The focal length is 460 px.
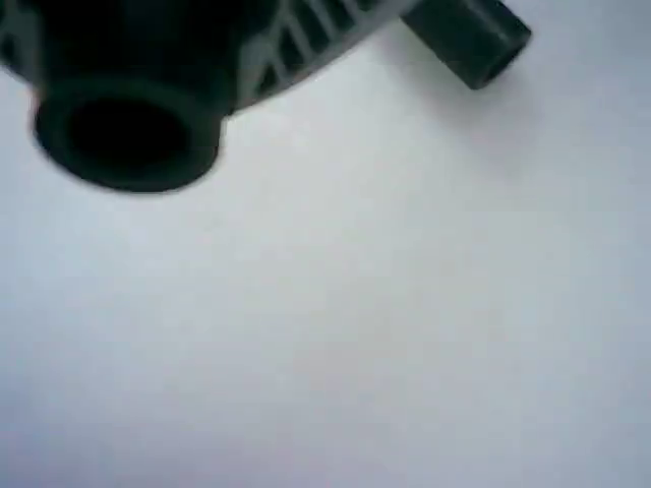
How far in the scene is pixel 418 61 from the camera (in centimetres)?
26.2

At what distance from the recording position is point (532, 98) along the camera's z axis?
0.909ft

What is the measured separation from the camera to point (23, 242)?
230 millimetres

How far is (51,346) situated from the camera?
23.6cm

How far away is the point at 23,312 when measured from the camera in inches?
9.13

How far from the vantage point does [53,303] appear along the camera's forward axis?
23.4 centimetres

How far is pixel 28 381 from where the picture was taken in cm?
23.4

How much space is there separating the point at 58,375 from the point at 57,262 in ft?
0.19

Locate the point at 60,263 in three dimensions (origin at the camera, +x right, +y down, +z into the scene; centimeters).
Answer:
(-13.0, 1.4, 23.4)

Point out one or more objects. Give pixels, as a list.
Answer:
- sleeve (127, 133)

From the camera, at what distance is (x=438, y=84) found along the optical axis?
0.870 feet

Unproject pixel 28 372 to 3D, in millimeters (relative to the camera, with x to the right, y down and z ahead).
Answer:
(-147, 69, 234)

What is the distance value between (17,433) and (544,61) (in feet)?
1.17
